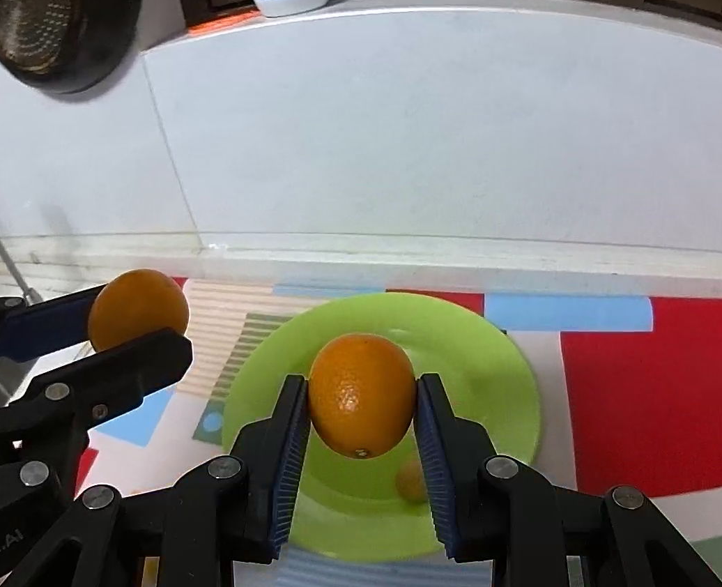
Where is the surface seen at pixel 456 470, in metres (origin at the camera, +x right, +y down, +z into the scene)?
(0.019, 0.035, 0.078)

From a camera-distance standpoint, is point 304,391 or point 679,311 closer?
point 304,391

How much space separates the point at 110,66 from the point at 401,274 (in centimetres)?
31.2

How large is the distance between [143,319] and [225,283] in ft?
0.914

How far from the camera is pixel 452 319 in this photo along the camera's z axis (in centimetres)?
33.6

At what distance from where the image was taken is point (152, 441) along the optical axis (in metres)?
0.295

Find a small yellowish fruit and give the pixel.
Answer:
[412,479]

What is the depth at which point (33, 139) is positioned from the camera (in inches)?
13.92

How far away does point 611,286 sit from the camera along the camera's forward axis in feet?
1.070

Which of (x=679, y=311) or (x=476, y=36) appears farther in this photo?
(x=679, y=311)

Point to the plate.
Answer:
[509, 385]

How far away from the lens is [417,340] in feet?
1.098

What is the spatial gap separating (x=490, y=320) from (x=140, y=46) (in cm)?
37.0

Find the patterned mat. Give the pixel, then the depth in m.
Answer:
[670, 392], 0.266 m

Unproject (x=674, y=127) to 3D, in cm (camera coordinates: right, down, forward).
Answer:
(23.4, -11.9, 23.8)

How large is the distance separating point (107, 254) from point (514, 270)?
1.415 ft

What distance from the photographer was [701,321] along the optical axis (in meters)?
0.296

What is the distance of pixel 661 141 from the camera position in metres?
0.248

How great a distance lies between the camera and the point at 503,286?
0.350m

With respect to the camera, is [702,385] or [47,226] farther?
[47,226]
